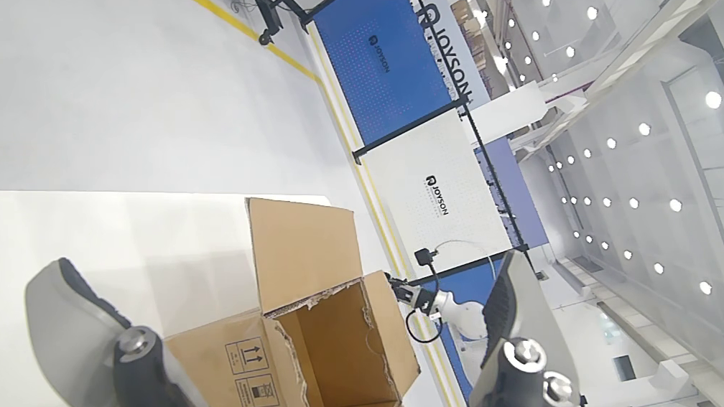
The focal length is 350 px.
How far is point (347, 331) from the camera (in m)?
0.63
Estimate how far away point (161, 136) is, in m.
1.35
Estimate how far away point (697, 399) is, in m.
4.62
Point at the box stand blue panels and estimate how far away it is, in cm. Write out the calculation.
Pixel: (388, 59)
Opposite edges: (336, 73), (423, 35)
Size in pixels = √((423 - 336)² + (73 - 35)²) = 95 px
True size ≈ 87.6 cm
Distance from the camera = focal length · true size / size in pixels = 350 · 87.6 / 95 = 322.7 cm
